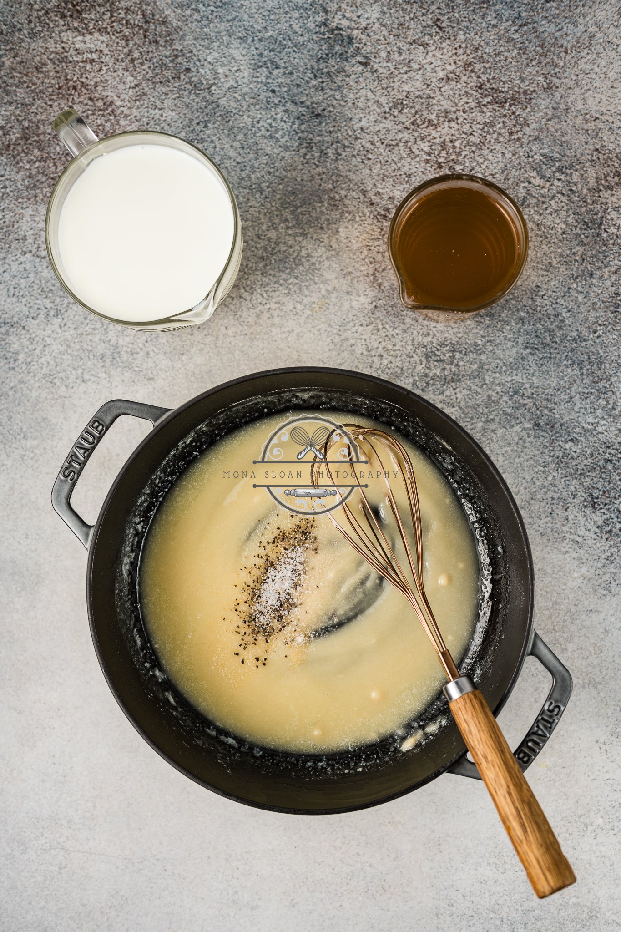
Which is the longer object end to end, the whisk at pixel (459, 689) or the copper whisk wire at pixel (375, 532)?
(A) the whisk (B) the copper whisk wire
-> A
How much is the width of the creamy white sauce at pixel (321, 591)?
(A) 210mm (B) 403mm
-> A
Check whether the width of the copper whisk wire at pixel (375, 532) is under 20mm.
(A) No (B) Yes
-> A
